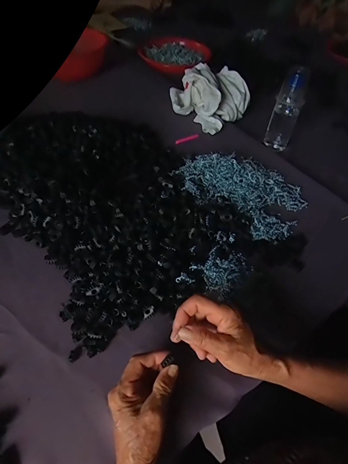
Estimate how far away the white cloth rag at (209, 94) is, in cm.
78.8
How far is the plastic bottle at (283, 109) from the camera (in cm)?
69.0
